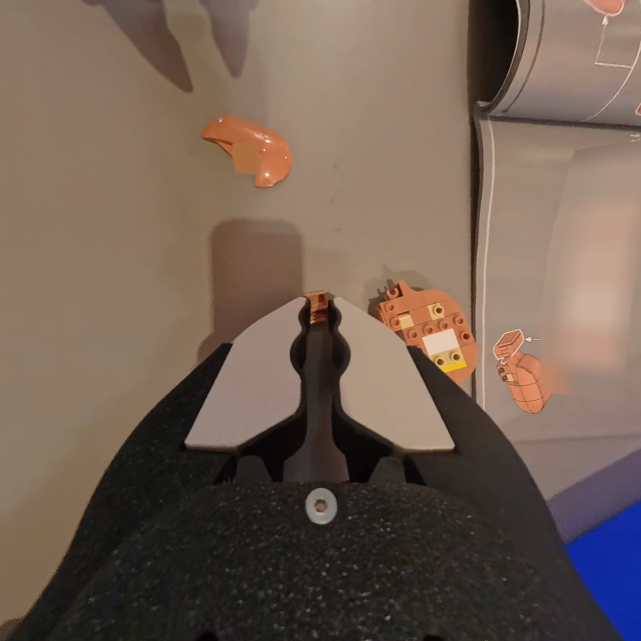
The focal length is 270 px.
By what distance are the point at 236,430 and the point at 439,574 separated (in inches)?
1.89

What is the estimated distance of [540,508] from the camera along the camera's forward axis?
0.053m

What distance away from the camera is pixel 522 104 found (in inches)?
5.43

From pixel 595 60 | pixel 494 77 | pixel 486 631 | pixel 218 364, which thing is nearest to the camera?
pixel 486 631

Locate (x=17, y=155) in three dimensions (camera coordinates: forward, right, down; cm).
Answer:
(13.4, -15.1, -8.2)

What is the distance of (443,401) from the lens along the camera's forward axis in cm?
7.5

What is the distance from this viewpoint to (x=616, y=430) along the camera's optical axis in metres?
0.168

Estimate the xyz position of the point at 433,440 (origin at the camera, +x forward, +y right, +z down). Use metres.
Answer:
(0.065, 0.027, 0.029)

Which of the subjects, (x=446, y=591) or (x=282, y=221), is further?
(x=282, y=221)

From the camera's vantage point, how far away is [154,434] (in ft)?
0.214

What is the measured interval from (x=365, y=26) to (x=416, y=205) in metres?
0.102

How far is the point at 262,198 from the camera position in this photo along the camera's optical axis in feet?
0.480

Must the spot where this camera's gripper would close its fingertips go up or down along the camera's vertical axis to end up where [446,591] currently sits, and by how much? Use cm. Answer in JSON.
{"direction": "down", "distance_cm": 5.0}

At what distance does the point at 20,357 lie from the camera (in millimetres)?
135

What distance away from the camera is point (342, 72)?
14.9cm

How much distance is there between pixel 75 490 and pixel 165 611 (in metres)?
0.151

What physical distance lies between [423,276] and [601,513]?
7.39 inches

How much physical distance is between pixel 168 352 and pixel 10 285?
3.22 inches

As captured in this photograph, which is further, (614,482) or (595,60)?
(614,482)

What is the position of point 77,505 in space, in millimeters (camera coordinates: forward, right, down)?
(138, -125, 95)

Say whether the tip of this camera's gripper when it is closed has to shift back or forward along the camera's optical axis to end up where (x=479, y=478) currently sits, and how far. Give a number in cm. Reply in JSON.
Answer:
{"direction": "back", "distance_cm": 8.6}

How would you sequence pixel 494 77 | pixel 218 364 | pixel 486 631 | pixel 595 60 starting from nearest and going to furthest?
pixel 486 631 → pixel 218 364 → pixel 595 60 → pixel 494 77

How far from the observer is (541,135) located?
154 millimetres

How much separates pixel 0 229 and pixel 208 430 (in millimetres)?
164

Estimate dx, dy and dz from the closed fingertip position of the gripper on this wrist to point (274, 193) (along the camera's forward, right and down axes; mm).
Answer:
(3, -25, -60)

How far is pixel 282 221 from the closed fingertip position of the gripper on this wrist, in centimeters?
4.9
